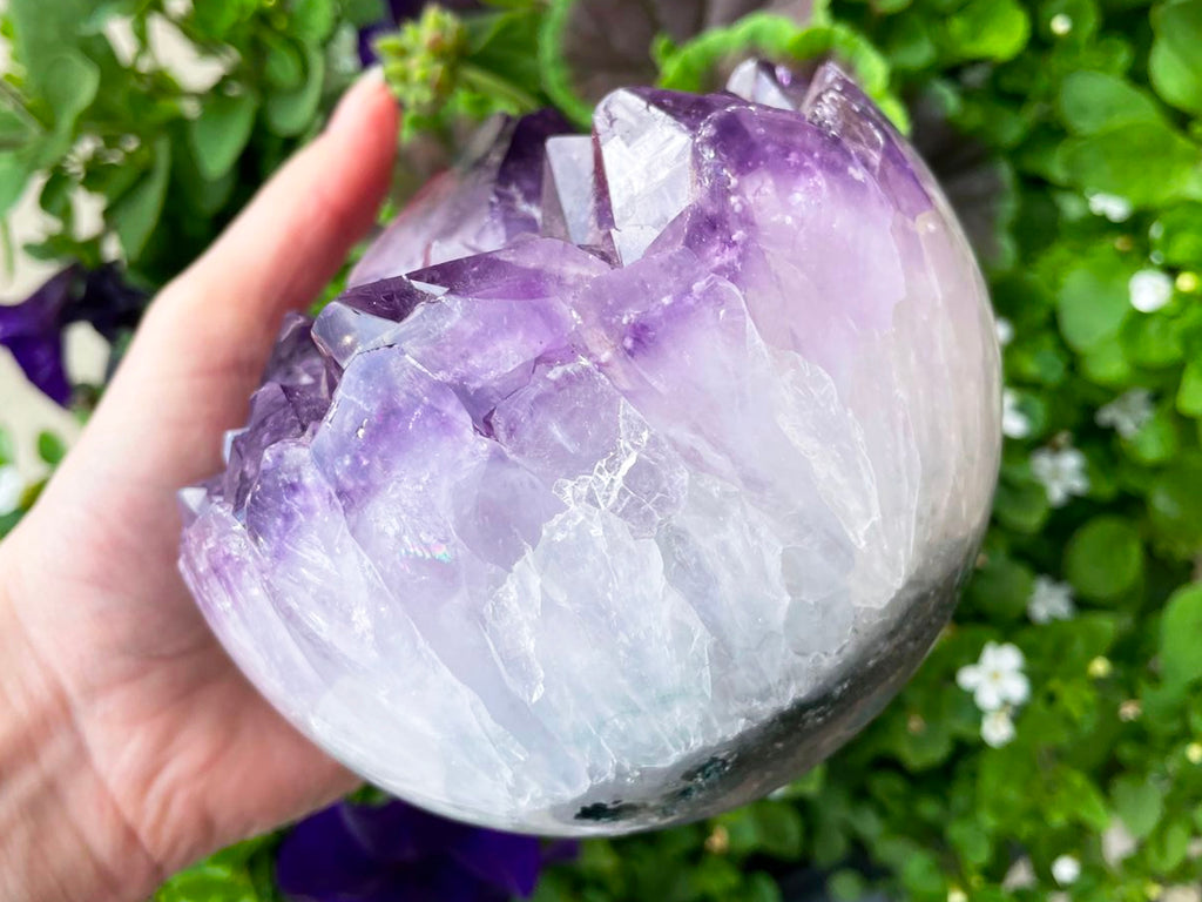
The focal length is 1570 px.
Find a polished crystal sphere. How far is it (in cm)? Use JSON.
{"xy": [620, 465], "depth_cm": 21.9}
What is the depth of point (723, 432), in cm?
22.0
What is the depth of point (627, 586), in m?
0.223
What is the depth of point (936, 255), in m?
0.235
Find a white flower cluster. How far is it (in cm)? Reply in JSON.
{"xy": [997, 690], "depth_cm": 34.3}
